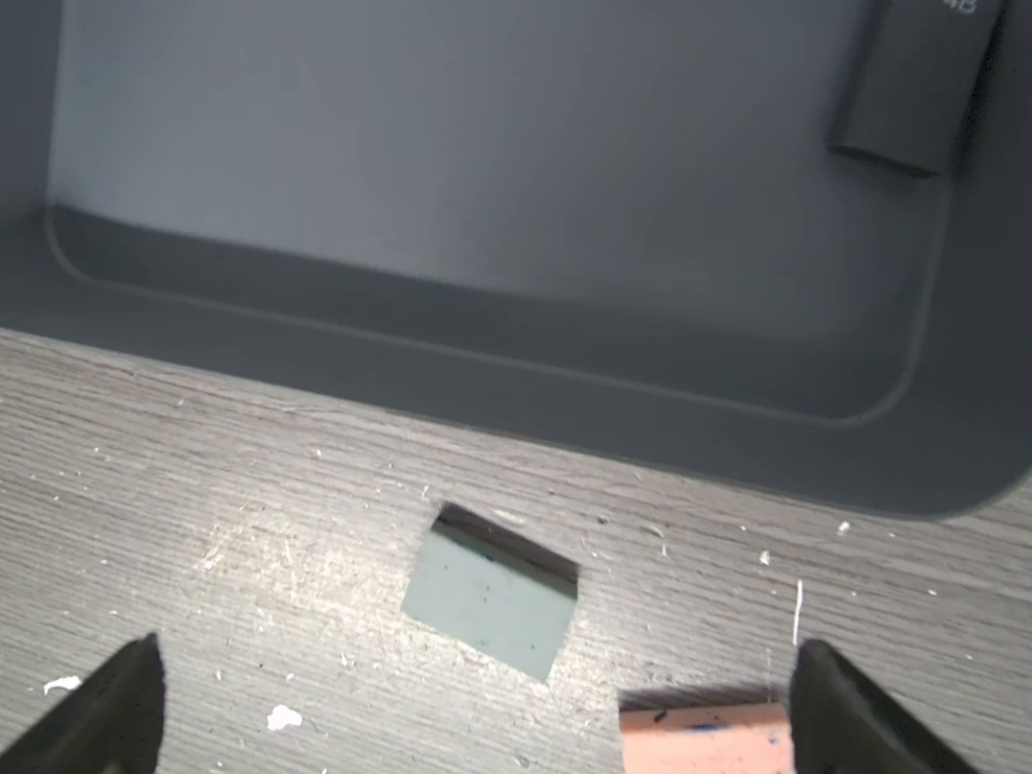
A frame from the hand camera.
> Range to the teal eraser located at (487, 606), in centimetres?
17.8 cm
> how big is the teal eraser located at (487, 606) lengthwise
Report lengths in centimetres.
4.5 cm
